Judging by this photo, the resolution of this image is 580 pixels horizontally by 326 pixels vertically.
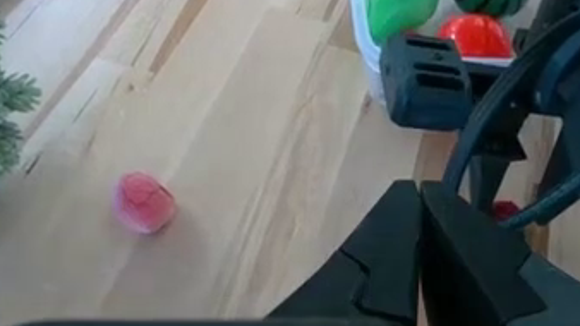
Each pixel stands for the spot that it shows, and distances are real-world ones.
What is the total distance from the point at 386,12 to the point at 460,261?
30.4 centimetres

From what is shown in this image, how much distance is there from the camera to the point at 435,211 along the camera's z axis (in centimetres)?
8.8

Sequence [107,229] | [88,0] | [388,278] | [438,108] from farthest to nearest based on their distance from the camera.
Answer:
[88,0] > [107,229] > [438,108] > [388,278]

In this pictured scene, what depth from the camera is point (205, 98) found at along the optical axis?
36.7 cm

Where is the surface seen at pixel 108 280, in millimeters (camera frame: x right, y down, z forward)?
(-89, 58, 304)

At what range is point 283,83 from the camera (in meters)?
0.38

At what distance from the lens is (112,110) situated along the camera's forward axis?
360 mm

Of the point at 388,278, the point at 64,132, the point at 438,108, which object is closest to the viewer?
the point at 388,278

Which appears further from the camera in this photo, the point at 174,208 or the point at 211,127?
the point at 211,127

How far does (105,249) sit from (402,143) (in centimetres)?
18.0

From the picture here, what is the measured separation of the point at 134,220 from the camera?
0.31 m

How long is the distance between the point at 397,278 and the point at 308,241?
25.0 centimetres

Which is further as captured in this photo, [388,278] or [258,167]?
[258,167]

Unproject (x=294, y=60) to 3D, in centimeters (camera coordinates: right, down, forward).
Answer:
(0.4, -7.1, 38.6)

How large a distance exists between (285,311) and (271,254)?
25.0cm

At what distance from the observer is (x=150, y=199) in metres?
0.31

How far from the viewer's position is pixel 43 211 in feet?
1.06

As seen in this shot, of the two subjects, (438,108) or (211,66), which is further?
(211,66)

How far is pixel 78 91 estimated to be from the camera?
368 mm

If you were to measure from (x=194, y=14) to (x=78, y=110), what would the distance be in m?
0.11

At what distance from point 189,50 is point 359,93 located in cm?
12.0

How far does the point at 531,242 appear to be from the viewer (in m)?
0.31

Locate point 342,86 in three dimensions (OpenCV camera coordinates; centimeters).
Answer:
(3.6, -5.2, 37.4)
